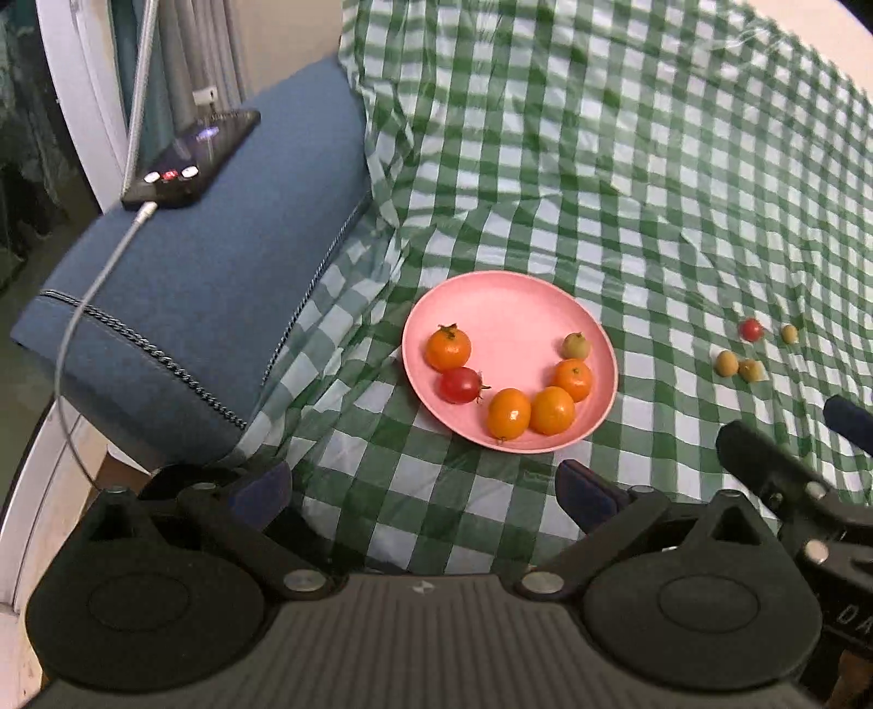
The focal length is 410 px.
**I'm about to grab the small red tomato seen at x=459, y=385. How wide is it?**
About 3.6 cm.

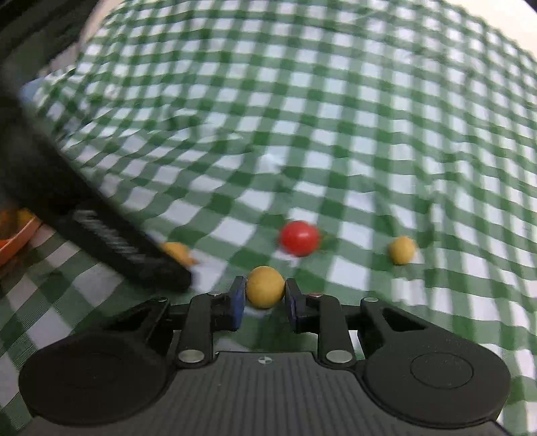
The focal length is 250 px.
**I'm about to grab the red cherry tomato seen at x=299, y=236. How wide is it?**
About 3.3 cm.

